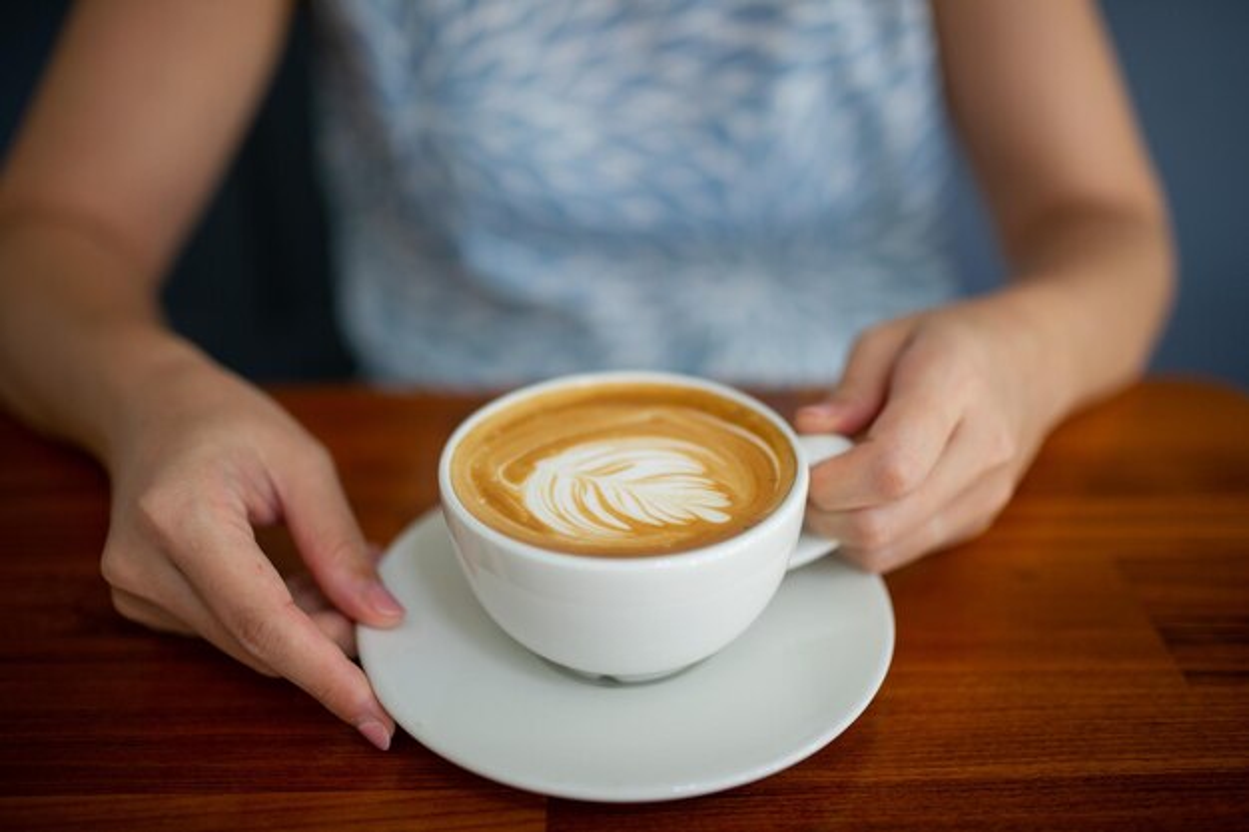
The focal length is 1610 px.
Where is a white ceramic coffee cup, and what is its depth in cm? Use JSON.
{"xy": [635, 587], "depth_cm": 44.6}
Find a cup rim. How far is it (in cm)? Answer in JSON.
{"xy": [623, 561], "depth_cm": 44.5}
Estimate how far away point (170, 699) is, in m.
0.490
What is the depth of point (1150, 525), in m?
0.578
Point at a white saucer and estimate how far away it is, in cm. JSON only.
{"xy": [635, 719], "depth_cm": 46.3}
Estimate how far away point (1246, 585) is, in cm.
54.5
